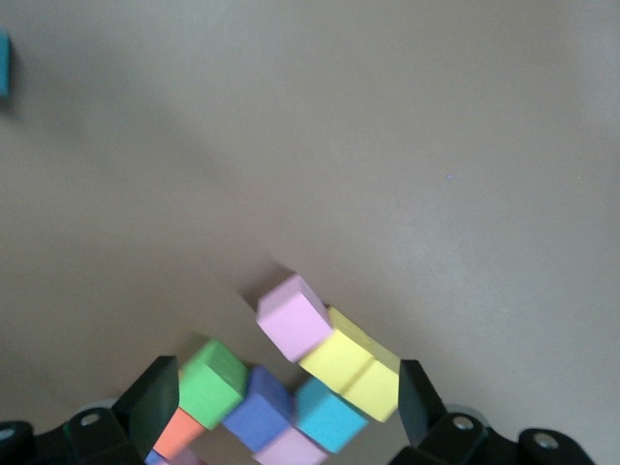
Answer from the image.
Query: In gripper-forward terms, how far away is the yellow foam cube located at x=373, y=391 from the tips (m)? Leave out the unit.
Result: 0.251
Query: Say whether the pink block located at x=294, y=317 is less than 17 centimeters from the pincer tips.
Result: No
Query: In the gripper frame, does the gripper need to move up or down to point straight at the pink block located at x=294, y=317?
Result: down
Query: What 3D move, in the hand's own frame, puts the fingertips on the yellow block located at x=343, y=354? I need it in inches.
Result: 1.7 to the right; 3.6 down; 9.8 forward
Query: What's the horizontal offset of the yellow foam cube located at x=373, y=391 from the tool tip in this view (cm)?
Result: 7.9 to the right
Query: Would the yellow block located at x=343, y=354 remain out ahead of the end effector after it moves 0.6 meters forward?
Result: No
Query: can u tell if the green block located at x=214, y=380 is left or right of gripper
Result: left
